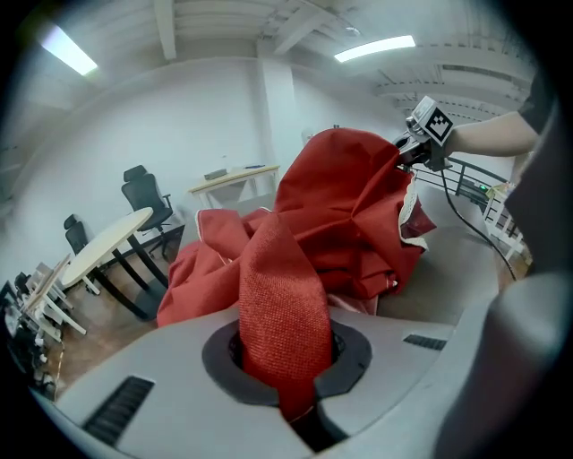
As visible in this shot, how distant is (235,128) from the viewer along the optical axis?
5.897 feet

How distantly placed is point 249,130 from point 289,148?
778 mm

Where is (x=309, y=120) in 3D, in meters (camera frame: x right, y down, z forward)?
(0.469, -2.252, 2.349)

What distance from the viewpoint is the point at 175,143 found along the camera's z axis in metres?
1.438

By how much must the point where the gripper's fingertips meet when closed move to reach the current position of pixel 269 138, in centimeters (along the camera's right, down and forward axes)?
(-31.1, -159.8, 194.0)

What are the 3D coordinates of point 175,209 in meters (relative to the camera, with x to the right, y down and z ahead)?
(-1.843, -0.320, 1.844)

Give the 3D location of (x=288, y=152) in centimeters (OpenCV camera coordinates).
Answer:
(3.6, -139.9, 229.6)

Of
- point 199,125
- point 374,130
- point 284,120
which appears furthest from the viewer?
point 374,130

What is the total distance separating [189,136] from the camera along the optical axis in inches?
59.24

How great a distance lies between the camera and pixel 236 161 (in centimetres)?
207.9

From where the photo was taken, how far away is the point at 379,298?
0.163 meters

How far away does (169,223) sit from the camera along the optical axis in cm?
187.0

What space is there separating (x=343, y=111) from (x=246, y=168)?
309.0 cm

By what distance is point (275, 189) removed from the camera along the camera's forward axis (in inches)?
107.11

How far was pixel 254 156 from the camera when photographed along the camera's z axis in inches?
86.36

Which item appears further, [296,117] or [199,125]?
[296,117]

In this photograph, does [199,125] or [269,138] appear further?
[269,138]

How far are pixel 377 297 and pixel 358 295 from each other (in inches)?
1.22

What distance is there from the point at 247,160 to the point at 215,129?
729 millimetres

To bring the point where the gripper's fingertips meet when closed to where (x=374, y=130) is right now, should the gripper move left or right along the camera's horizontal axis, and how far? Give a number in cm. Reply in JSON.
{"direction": "right", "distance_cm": 293.4}

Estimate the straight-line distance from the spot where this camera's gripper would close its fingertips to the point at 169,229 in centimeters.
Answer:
271.0

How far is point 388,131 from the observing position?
3851mm

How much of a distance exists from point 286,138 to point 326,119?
132.1 cm

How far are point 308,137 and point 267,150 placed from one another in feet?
2.946

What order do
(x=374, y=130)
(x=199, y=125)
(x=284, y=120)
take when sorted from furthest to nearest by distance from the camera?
(x=374, y=130) → (x=284, y=120) → (x=199, y=125)
